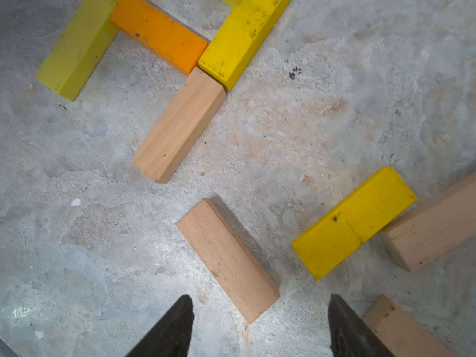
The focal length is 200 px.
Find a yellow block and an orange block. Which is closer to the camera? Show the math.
Yellow block: pixel (379, 200), depth ≈ 14.4 cm
Orange block: pixel (173, 42), depth ≈ 16.9 cm
Compare the depths: 14.4 < 16.9
Closer to the camera: yellow block
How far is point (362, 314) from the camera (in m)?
0.154
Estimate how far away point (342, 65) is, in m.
0.171
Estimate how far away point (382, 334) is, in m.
0.140
